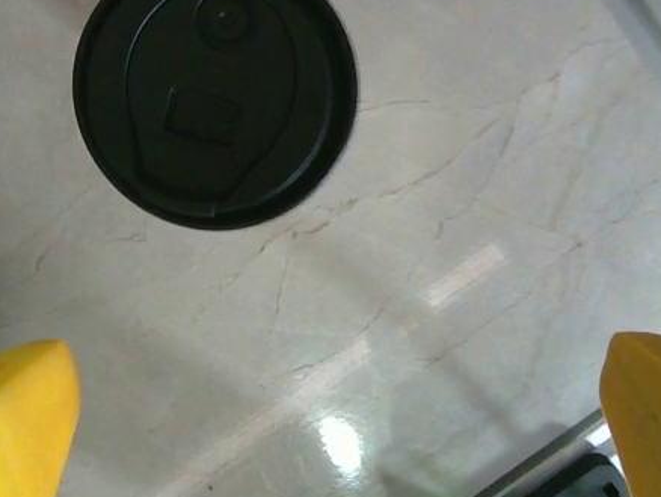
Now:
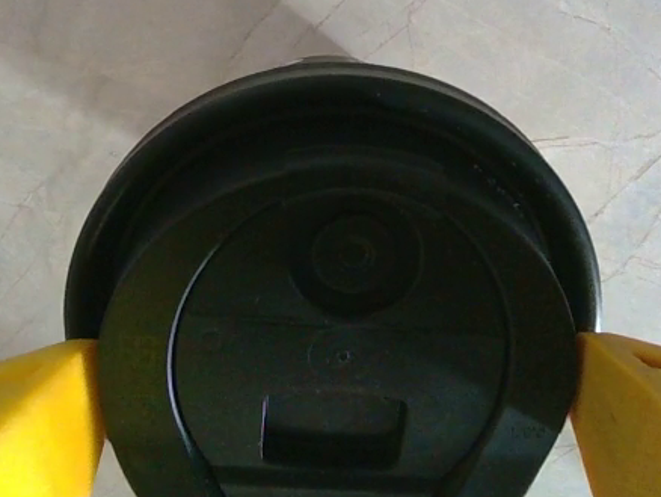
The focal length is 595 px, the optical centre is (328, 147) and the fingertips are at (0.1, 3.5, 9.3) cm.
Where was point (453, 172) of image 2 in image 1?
out of view
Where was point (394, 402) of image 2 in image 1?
[234, 106]
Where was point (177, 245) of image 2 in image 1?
[137, 0]
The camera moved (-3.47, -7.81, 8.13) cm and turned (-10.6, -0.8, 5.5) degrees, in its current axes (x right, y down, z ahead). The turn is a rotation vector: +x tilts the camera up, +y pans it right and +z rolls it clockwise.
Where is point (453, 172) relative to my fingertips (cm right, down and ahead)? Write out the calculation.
In image 1: out of view, so can't triangulate
Depth by eye ≈ 8.2 cm
Right of the camera = (x - centre x) × depth / focal length = (453 - 328) × 8.2 / 595 = 1.7 cm
Down from the camera = (y - centre y) × depth / focal length = (172 - 147) × 8.2 / 595 = 0.3 cm
From the fingertips = (right, down, depth) - fingertips = (1.7, 0.3, 8.2) - (0.1, 3.5, 9.3) = (1.6, -3.2, -1.1) cm
Between the fingers? no
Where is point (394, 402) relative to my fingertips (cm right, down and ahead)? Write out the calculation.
In image 1: (234, 106)
Lens distortion: small
Corrected for the turn = (234, 106) rotated by (10.6, 0.8, -5.5) degrees = (231, 2)
Disparity in y = 2 - 402 = -400 px
Pixels from centre = 2 - 147 = -145 px
Depth = (focal length × move down - pixels from centre × move ahead) / disparity = (595 × (-7.81) - (-145) × 8.13) / (-400) = (-4646.95 - (-1178.85)) / (-400) = -3468.1 / (-400) = 8.7 cm
Right of the camera = (x - centre x) × depth / focal length = (394 - 328) × 8.7 / 595 = 1.0 cm
Down from the camera = (y - centre y) × depth / focal length = (402 - 147) × 8.7 / 595 = 3.7 cm
From the fingertips = (right, down, depth) - fingertips = (1.0, 3.7, 8.7) - (0.1, 3.5, 9.3) = (0.9, 0.2, -0.6) cm
Between the fingers? yes
